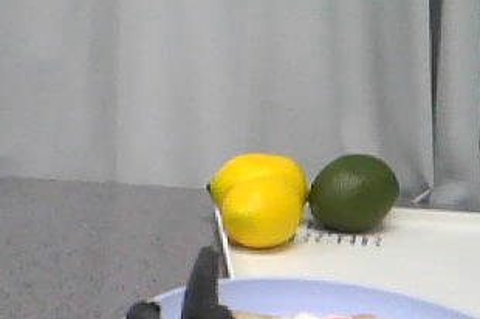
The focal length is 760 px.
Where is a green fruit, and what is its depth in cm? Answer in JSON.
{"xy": [356, 189], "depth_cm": 64.8}
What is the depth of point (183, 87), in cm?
78.3
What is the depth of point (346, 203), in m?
0.649
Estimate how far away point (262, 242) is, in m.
0.592
